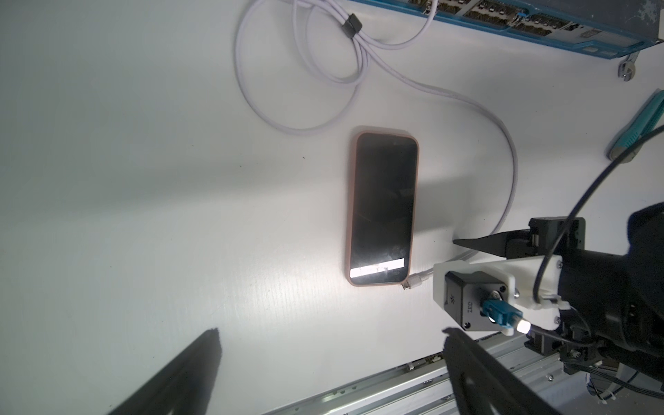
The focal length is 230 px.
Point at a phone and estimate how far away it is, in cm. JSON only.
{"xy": [383, 208], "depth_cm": 24.2}
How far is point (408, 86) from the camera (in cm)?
25.0
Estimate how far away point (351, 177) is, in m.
0.239
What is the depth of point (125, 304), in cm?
19.3
